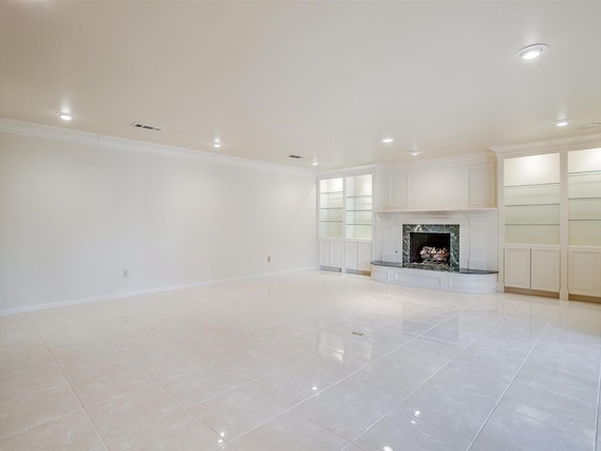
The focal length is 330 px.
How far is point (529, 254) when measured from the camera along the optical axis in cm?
551

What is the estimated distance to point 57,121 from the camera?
14.2 feet

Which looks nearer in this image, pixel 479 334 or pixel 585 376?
pixel 585 376

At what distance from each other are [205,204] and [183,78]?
11.3 feet

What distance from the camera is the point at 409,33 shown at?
2282 millimetres

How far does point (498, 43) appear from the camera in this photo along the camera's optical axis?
93.9 inches

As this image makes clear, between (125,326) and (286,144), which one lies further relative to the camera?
(286,144)

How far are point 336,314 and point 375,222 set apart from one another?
11.4ft

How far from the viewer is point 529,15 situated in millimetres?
2074

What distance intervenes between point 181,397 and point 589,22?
366cm

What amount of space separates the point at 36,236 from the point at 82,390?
3.07m

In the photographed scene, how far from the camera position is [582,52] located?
98.2 inches

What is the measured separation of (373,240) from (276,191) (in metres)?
2.42

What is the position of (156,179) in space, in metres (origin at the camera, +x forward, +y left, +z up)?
(5.63, 2.41, 0.78)

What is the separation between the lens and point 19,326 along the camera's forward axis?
3.79 metres

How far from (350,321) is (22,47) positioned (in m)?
3.95

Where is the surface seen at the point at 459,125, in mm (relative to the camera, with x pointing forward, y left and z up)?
(4359, -2081, 1308)

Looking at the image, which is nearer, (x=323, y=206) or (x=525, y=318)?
(x=525, y=318)

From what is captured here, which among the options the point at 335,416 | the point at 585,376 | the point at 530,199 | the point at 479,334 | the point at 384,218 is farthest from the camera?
the point at 384,218

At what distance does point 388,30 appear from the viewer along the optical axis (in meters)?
2.25

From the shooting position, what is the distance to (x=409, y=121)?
166 inches

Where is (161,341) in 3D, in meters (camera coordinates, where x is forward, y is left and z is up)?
(3.34, 1.39, -1.16)

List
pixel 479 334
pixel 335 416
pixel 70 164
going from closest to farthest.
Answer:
pixel 335 416, pixel 479 334, pixel 70 164
